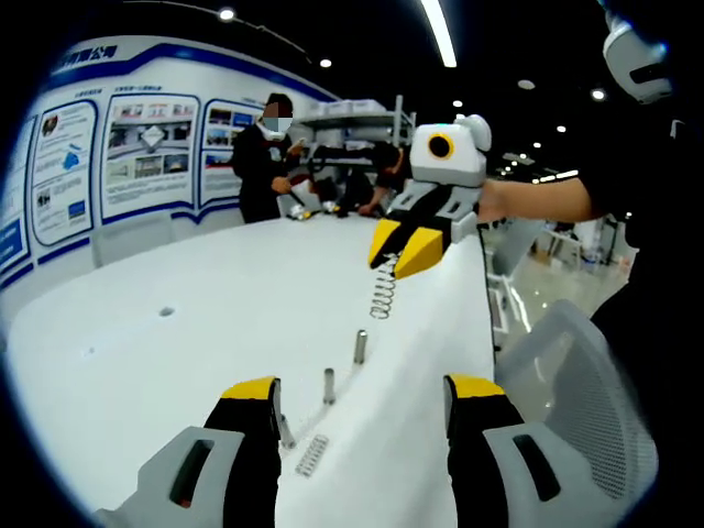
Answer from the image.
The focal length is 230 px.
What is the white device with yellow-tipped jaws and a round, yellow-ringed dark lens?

It is a gripper with a camera-like lens on it.

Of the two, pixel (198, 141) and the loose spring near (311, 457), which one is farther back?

Pixel (198, 141) is further away.

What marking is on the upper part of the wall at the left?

There is a blue band with dark lettering above it on the white wall.

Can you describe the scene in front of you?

A long white table stretches away from you, with small metal springs and pins lying or standing on it. A second gripper with yellow-tipped jaws reaches in from the right, and people in dark clothes are at the far end of the table. Display panels line the wall on the left, and the ceiling is dark with bright lights.

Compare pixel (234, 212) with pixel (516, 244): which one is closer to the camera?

Going with pixel (516, 244).

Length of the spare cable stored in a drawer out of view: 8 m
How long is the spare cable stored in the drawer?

The spare cable is 8 m long.

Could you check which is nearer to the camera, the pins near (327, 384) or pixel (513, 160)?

Pretty sure it's the pins near (327, 384).

